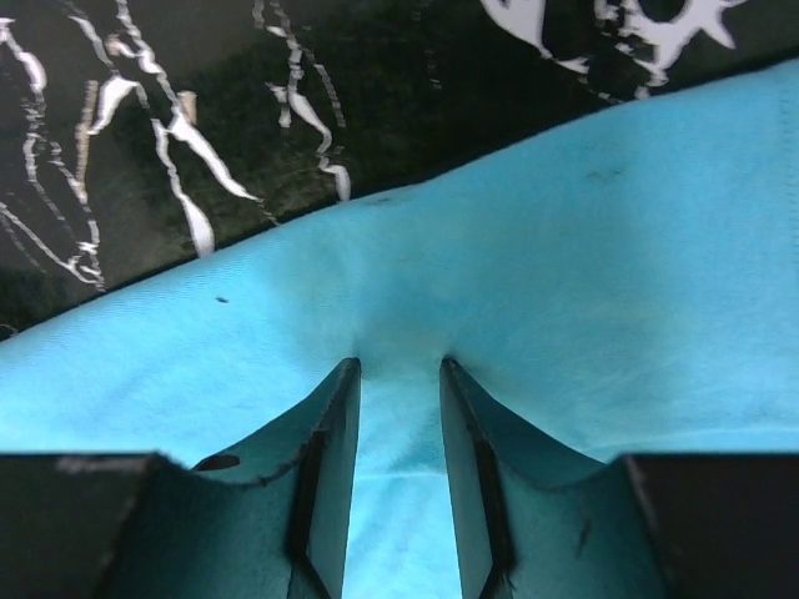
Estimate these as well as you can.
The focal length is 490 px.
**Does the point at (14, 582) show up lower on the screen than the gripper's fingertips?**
yes

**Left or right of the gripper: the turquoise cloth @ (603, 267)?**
right

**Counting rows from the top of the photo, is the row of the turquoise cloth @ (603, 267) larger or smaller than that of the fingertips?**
smaller

